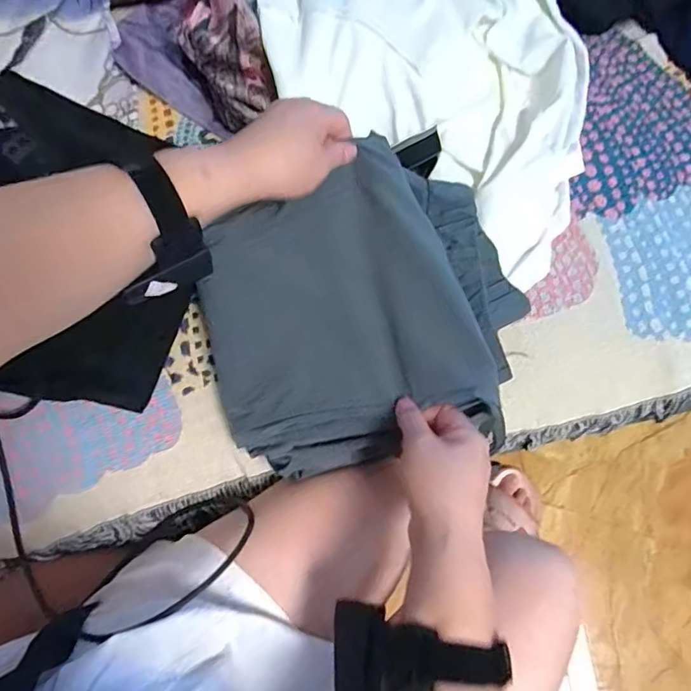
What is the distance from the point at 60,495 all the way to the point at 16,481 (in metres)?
0.041

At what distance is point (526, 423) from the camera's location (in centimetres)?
48.5

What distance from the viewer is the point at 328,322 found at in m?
0.437

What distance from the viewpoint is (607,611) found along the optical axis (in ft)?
2.642

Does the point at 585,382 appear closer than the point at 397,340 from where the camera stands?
No

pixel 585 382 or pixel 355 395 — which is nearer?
pixel 355 395

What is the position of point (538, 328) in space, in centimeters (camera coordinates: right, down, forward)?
(18.8, -1.7, 49.4)

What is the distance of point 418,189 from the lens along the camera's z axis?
459 mm

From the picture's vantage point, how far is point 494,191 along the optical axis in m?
0.484

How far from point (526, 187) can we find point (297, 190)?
247 mm

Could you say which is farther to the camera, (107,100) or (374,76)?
(107,100)

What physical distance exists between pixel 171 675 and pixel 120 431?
20.7cm

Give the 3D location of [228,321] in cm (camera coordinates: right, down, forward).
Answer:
(-10.2, -2.1, 44.2)

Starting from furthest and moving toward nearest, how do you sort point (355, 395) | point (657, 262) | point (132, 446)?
point (657, 262) → point (132, 446) → point (355, 395)

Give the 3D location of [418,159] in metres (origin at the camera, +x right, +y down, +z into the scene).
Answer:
(0.072, -0.183, 0.499)

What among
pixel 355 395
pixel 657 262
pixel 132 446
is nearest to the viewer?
pixel 355 395

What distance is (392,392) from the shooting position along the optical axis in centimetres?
41.1

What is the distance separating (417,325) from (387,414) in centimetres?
7.8

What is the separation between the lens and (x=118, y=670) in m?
0.322

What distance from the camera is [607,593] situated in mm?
815

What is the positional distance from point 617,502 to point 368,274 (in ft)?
2.257

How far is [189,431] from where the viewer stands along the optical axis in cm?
46.2

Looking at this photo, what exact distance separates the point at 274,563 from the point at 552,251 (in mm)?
390
